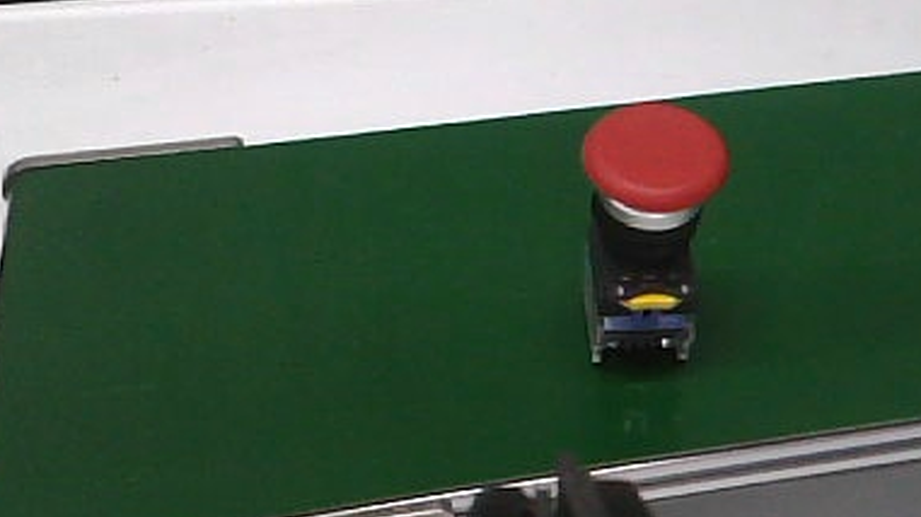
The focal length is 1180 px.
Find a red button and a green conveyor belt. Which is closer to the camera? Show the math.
Red button: at (656, 160), depth ≈ 30.1 cm
Green conveyor belt: at (259, 332), depth ≈ 36.4 cm
Depths: 30.1 < 36.4
Closer: red button
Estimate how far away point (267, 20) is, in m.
0.567
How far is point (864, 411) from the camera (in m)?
0.352
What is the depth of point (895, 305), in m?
0.379
